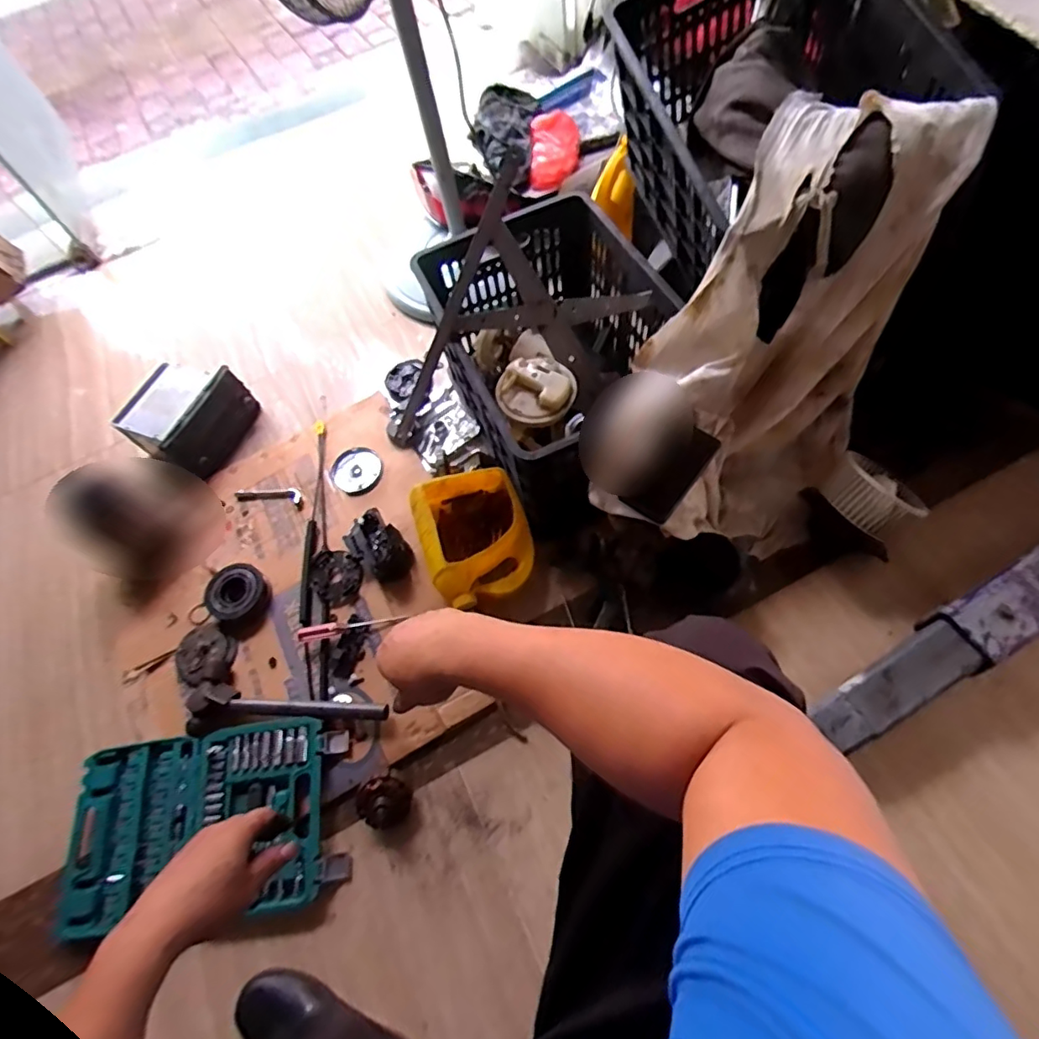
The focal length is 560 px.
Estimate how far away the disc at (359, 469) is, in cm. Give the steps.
Edge pixels: (329, 473), (383, 473)
Physical size: about 10.4 cm
Apparent size = 383 - 329 = 54 px
Depth = focal length * physical size / apparent size = 560 * 10.4 / 54 = 107.9 cm
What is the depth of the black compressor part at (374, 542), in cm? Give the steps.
Edge pixels: (354, 521), (408, 575)
Physical size: about 13.4 cm
Apparent size = sqrt((408 - 354)^2 + (575 - 521)^2) = 76 px
Depth = focal length * physical size / apparent size = 560 * 13.4 / 76 = 98.7 cm
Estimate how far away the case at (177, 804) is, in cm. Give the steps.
Edge pixels: (68, 847), (319, 810)
Physical size: about 37.1 cm
Apparent size = sqrt((319 - 68)^2 + (847 - 810)^2) = 254 px
Depth = focal length * physical size / apparent size = 560 * 37.1 / 254 = 81.8 cm
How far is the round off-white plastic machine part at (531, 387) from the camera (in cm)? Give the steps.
Edge pixels: (495, 391), (577, 391)
Physical size: about 12.5 cm
Apparent size = 577 - 495 = 82 px
Depth = focal length * physical size / apparent size = 560 * 12.5 / 82 = 85.4 cm
